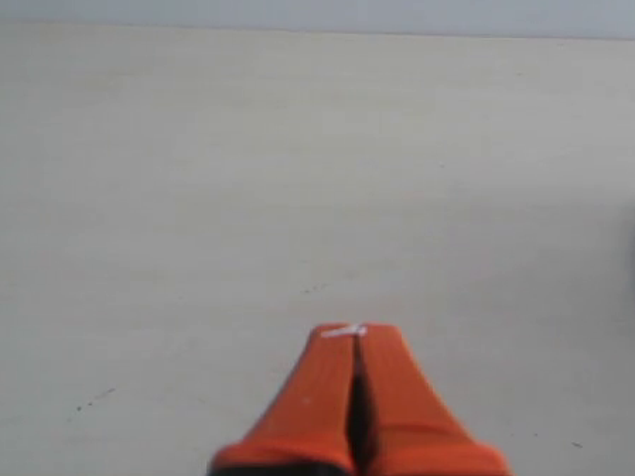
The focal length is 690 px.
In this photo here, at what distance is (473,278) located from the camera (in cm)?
38.7

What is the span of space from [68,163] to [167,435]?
23.8 centimetres

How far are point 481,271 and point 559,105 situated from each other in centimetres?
22.1

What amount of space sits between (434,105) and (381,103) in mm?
43

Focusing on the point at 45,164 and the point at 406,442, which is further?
the point at 45,164

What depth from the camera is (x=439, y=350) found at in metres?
0.35

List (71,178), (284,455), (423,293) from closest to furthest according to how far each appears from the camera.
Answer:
(284,455) < (423,293) < (71,178)

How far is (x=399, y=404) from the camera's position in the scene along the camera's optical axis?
90 millimetres

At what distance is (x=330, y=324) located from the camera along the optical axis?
0.36 metres

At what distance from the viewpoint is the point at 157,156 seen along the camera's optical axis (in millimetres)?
484

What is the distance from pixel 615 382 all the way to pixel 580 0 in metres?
0.43

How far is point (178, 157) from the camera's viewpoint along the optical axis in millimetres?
484

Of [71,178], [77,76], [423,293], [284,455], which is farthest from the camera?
[77,76]

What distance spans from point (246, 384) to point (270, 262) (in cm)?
8.6

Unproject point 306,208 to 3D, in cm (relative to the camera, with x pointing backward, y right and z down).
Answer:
(-43.8, -0.7, -1.9)

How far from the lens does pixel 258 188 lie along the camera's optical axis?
455 millimetres

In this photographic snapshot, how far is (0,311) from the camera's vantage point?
370 mm

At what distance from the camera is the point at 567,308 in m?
0.37

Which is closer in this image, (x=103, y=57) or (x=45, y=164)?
(x=45, y=164)

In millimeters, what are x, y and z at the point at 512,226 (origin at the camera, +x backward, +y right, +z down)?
(-422, 120, -7)

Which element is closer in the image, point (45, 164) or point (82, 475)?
point (82, 475)

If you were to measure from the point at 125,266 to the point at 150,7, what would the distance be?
34.9cm

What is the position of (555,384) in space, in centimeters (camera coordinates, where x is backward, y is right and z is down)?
(-33.0, 11.2, 6.9)
